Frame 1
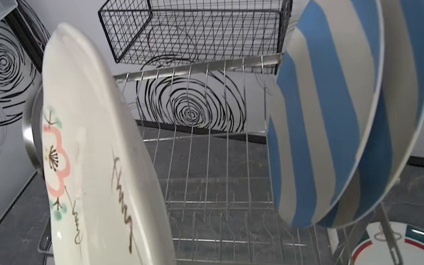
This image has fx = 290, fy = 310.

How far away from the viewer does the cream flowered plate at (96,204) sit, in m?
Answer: Roughly 0.150 m
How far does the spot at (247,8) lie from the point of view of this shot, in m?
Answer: Roughly 0.539 m
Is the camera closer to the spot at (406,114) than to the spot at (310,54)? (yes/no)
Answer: Yes
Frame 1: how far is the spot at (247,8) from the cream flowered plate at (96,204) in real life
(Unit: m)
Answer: Roughly 0.476 m
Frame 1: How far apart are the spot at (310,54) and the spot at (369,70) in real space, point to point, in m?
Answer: Roughly 0.105 m
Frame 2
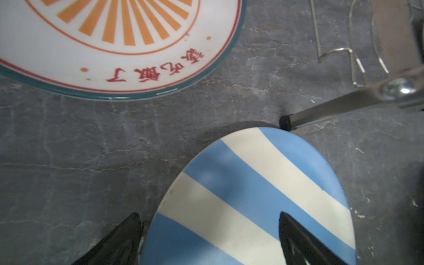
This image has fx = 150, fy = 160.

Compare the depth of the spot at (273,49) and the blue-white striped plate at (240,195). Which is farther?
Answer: The spot at (273,49)
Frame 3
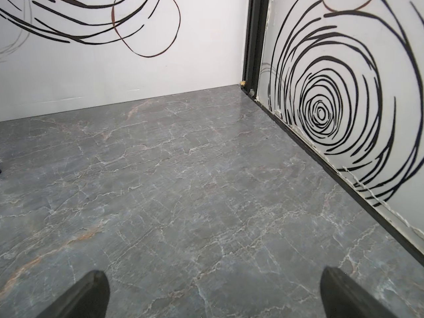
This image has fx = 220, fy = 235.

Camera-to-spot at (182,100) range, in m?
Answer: Roughly 0.435 m
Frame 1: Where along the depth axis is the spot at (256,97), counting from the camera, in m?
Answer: Roughly 0.703 m
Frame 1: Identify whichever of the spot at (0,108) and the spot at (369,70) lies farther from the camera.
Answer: The spot at (0,108)
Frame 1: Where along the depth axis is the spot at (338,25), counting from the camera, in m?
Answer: Roughly 0.243 m
